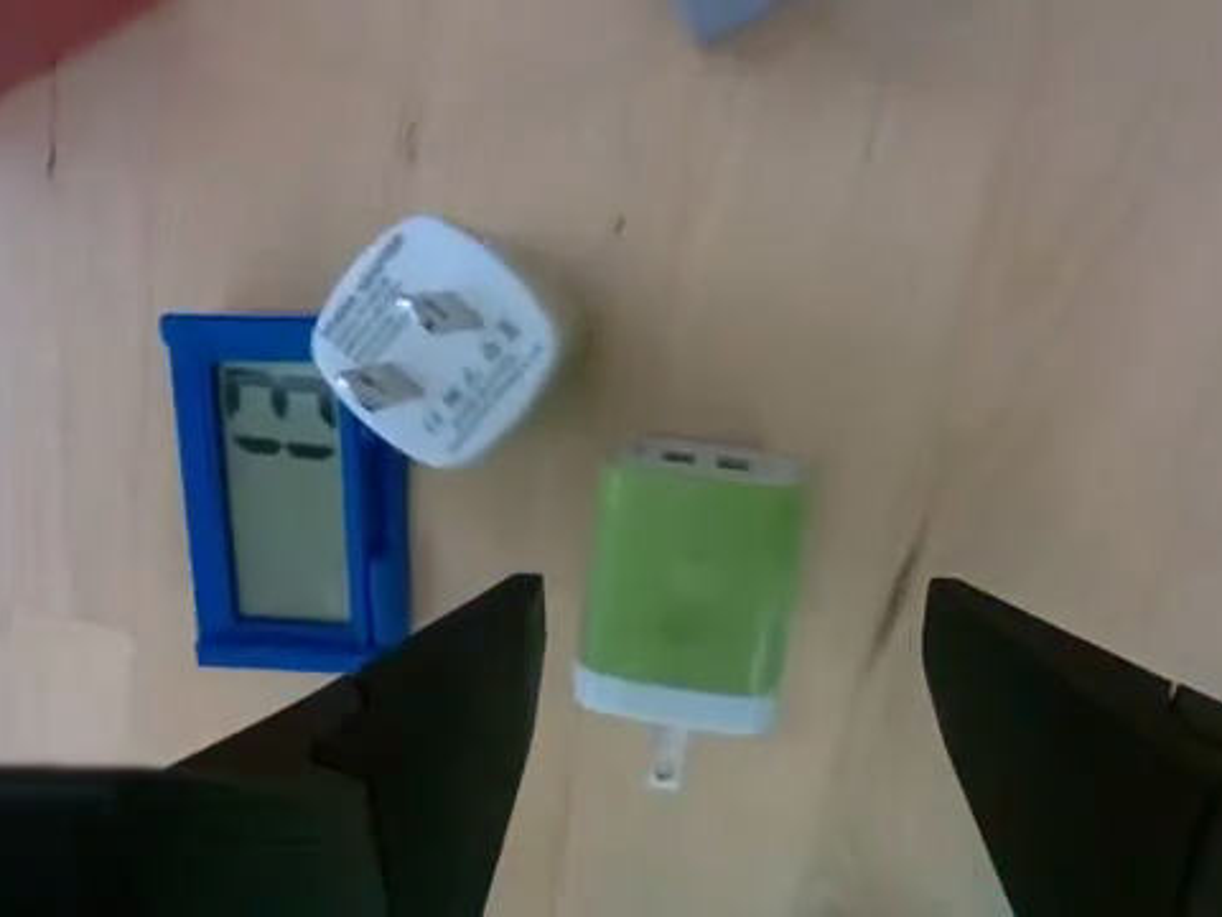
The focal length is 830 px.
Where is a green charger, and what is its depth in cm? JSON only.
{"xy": [693, 584], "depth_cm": 12.4}
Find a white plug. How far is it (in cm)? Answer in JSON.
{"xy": [436, 342], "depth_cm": 11.1}
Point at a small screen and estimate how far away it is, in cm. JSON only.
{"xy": [283, 490], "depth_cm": 14.2}
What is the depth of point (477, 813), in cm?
8.0
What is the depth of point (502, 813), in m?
0.089
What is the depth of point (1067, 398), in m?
0.143
